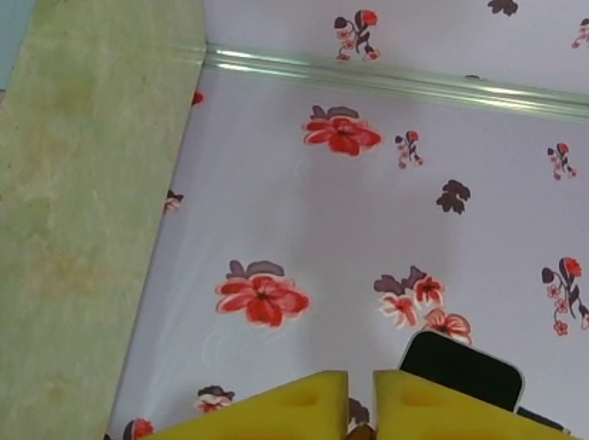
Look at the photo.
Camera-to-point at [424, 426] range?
7.0 cm
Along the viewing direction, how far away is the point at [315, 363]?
71.4 cm
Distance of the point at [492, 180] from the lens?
82.1 cm
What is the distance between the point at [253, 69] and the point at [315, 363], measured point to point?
45.4 cm
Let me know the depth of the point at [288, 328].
72.4 cm
